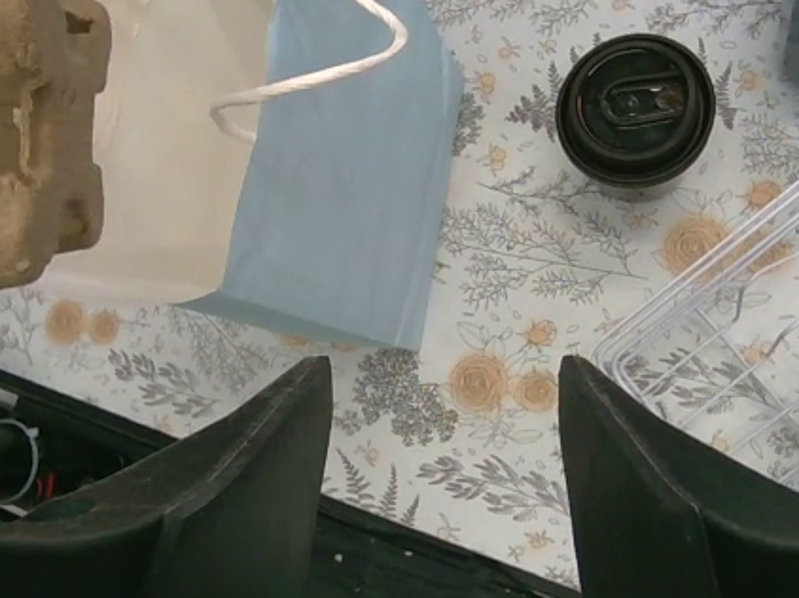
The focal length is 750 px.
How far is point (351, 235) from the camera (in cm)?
38.8
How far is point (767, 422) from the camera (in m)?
0.461
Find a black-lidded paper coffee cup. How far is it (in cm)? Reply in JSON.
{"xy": [635, 101], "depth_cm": 41.4}
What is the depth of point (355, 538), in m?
0.523
